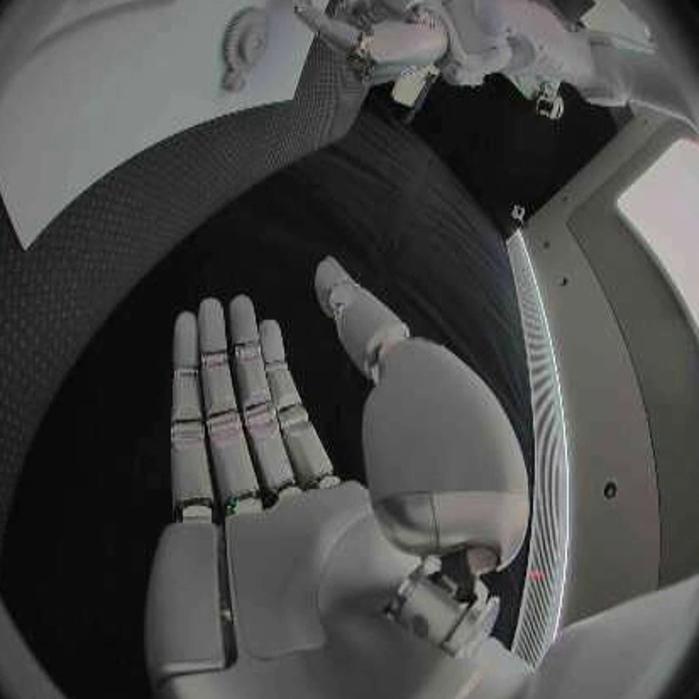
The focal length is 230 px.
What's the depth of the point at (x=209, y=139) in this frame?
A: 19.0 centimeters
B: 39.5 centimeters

A

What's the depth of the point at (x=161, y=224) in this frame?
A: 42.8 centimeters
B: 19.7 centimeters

B

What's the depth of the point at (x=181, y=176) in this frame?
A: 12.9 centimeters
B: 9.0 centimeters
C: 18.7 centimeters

C

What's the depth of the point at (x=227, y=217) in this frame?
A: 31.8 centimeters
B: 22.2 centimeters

A

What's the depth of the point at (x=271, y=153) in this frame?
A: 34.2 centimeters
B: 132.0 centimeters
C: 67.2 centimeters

A

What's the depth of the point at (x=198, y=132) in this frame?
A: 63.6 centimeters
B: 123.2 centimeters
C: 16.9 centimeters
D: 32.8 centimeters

C

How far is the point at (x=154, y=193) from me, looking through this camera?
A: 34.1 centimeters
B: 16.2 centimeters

B

